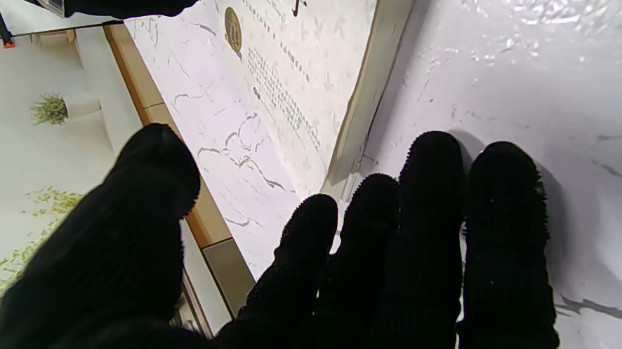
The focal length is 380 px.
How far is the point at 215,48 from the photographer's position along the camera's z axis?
30.3 cm

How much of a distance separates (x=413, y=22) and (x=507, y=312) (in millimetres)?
88

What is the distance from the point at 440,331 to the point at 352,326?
2.1cm

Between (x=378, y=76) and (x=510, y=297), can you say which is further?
(x=378, y=76)

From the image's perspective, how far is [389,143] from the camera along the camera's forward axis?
0.495 ft

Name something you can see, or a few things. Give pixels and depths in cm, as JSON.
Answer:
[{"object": "book", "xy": [302, 26], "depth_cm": 15.4}]

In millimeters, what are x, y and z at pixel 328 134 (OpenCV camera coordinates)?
(8, -16, 159)

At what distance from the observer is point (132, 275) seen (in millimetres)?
61

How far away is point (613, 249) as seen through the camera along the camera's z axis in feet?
0.291

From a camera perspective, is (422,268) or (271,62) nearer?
(422,268)

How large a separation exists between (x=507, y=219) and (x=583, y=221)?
23 millimetres

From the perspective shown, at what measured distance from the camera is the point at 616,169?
0.272ft

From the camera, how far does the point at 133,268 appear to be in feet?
0.203

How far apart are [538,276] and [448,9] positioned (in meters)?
0.075

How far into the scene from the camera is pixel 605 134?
0.271 feet

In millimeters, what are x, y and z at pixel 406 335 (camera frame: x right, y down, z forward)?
(21, 36, 85)

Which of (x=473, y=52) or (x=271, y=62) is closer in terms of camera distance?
(x=473, y=52)

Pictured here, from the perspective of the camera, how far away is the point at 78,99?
854 mm
